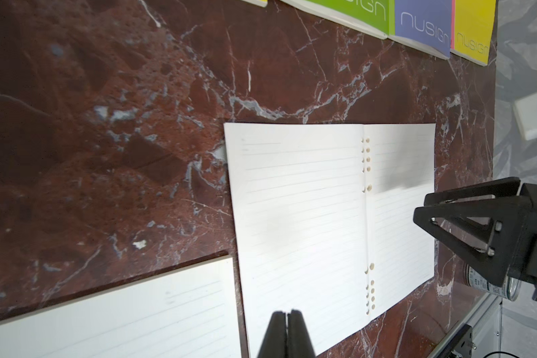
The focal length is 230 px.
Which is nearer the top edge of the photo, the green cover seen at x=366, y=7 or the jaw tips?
The green cover seen at x=366, y=7.
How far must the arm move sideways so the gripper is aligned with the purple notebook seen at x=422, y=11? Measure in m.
Right: 0.160 m.
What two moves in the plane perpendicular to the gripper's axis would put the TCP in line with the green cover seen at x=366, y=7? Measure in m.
Right: 0.075 m / up: 0.140 m.
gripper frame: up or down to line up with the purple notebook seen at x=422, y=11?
Up.
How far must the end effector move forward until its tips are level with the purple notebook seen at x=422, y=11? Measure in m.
0.269 m.
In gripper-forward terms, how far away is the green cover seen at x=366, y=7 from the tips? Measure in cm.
20.4 cm.
